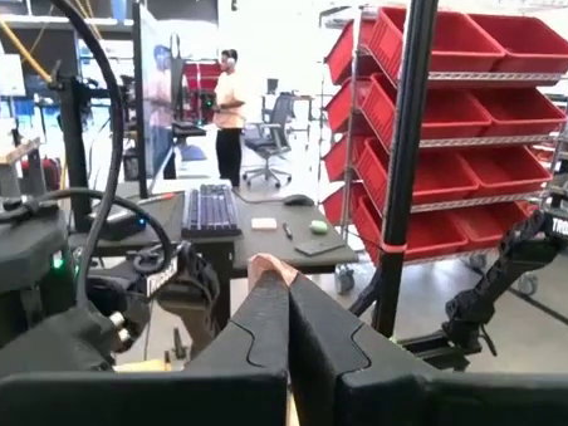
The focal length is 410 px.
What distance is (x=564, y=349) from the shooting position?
2169 millimetres

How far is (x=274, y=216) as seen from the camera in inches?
56.14

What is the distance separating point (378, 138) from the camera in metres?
2.21

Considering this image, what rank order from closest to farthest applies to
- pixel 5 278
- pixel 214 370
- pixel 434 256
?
pixel 214 370 → pixel 5 278 → pixel 434 256

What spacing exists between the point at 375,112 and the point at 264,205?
3.337ft

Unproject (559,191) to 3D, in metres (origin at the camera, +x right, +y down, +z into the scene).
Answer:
(2.024, -0.156, 3.125)

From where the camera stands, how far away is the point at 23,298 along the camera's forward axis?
0.20 metres

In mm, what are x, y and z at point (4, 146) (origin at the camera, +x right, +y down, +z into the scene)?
(-1499, -358, 2068)

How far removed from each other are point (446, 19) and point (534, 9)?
0.56 meters

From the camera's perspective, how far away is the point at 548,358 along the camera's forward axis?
2098 mm

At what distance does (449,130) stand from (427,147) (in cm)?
13.2

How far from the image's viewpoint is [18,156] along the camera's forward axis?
2.11 metres

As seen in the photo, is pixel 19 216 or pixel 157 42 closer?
pixel 19 216

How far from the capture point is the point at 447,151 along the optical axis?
2.34 metres

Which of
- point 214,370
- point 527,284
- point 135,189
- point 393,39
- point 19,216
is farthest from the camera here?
point 527,284

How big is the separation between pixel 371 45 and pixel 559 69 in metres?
0.98

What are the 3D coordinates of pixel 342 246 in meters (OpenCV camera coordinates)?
(0.167, 0.099, 1.197)

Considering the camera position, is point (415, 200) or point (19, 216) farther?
point (415, 200)

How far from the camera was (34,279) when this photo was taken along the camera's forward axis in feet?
0.65

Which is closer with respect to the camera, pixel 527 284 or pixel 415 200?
pixel 415 200

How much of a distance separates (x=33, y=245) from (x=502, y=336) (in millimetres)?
2519

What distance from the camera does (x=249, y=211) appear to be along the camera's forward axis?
57.60 inches

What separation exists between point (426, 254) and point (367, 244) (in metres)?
0.32
